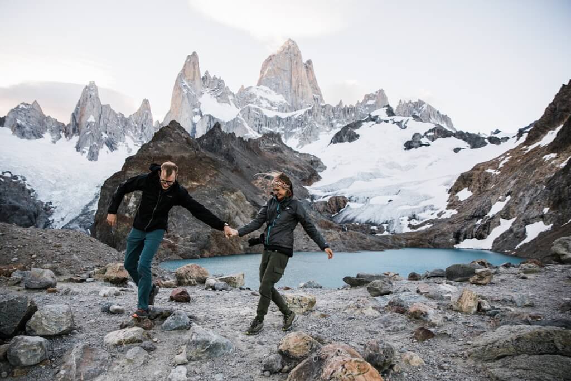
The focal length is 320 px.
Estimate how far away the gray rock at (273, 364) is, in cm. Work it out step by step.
Endpoints: (262, 363), (283, 363)
True span ≈ 25.6 cm
Span in the image = 283 − 262 = 21 px
Depth = focal length × true span / span in the image = 320 × 25.6 / 21 = 390.1 cm
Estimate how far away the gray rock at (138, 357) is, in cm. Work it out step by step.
Endpoints: (124, 356), (149, 356)
True span ≈ 33.5 cm
Span in the image = 149 − 124 = 25 px
Depth = focal length × true span / span in the image = 320 × 33.5 / 25 = 428.8 cm
